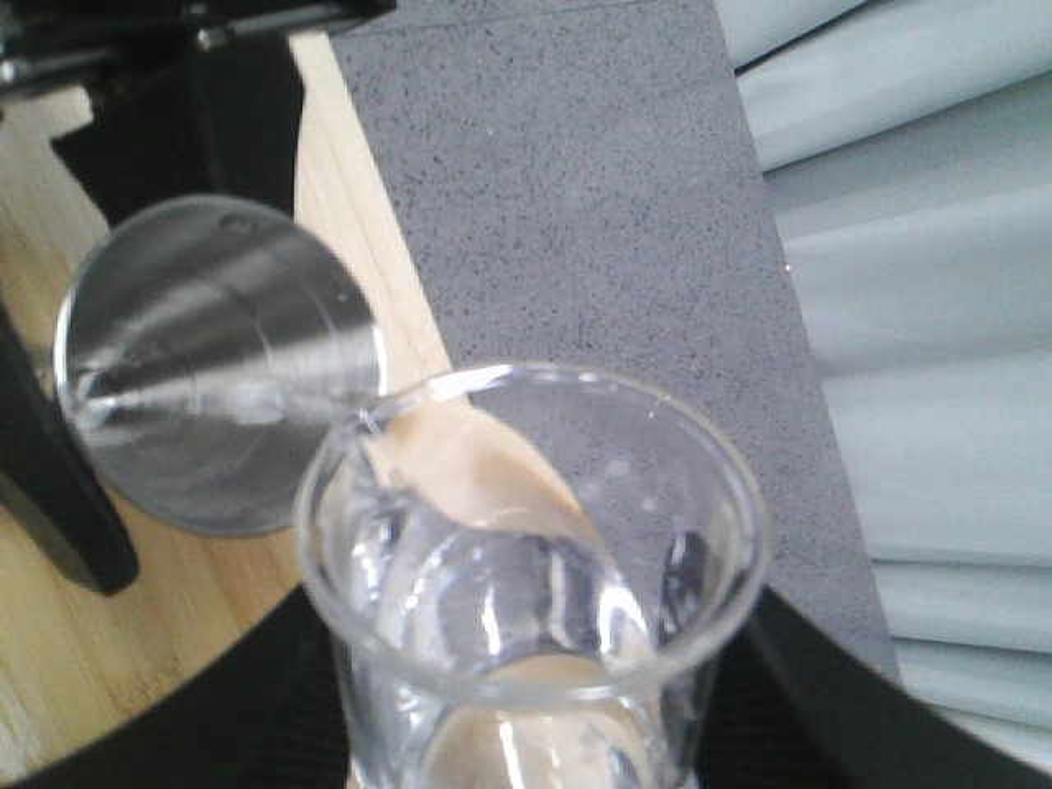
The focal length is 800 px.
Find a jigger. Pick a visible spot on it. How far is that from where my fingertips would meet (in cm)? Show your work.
Where the fingertips would meet: pixel (537, 596), depth ≈ 11.7 cm
Jigger: pixel (209, 316), depth ≈ 13.3 cm
Ahead = object depth − fingertip depth = 13.3 − 11.7 = 1.6 cm
Right of the fingertips ≈ -5.4 cm
Down from the fingertips ≈ -4.2 cm
Straight-line distance = √(ahead² + right² + down²) = √(1.6² + (-5.4)² + (-4.2)²) = 7.0 cm
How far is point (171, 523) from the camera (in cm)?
10.4
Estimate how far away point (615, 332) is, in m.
0.43
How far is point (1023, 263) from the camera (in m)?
0.47
